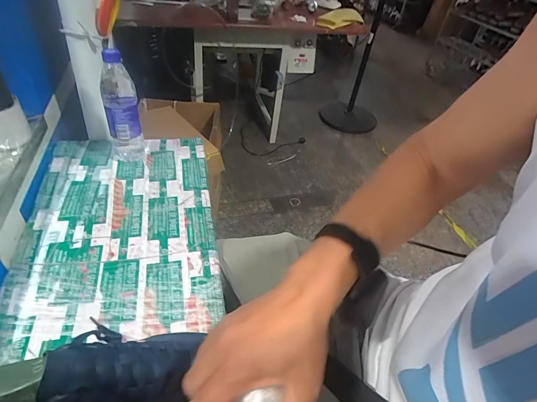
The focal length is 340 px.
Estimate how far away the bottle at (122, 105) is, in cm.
69.5
